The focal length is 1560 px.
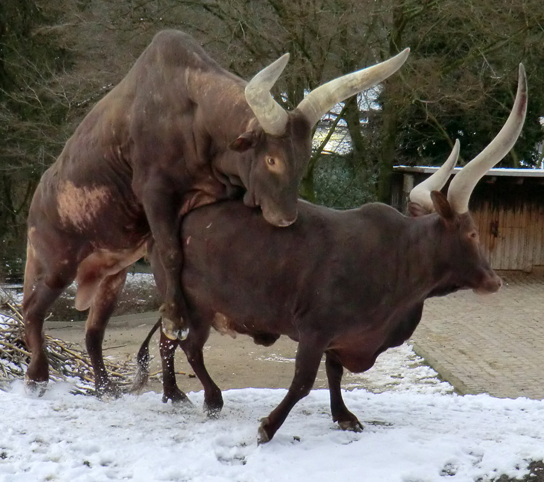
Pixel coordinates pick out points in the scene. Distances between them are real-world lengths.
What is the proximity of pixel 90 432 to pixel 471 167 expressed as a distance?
3061 millimetres

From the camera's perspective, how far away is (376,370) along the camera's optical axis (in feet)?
75.5

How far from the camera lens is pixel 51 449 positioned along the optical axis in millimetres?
9281

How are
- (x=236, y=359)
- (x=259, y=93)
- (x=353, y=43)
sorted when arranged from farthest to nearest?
1. (x=353, y=43)
2. (x=236, y=359)
3. (x=259, y=93)

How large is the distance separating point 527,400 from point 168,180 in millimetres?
4234

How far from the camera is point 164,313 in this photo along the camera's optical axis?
9.84 meters

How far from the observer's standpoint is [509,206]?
35187mm

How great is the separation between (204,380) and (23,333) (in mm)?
8500

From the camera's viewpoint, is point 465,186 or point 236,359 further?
point 236,359

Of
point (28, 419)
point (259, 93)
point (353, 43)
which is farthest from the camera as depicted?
point (353, 43)

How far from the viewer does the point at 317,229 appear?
31.0 ft

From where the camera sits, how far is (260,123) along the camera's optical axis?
343 inches

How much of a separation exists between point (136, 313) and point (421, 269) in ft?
82.1

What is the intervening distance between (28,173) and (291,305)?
28348mm

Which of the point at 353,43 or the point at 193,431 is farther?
the point at 353,43

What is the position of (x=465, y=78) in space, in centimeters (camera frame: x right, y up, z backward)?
(422, 354, -3391)

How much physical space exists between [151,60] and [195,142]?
918 mm

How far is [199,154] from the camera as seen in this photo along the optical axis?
9.53 metres

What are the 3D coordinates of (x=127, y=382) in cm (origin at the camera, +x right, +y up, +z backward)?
(-155, -152, -1673)

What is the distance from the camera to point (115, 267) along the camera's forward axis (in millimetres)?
11789

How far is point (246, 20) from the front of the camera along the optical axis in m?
31.9

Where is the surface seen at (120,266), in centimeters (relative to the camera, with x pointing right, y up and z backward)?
(-115, -19, -1178)

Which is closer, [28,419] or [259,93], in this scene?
[259,93]
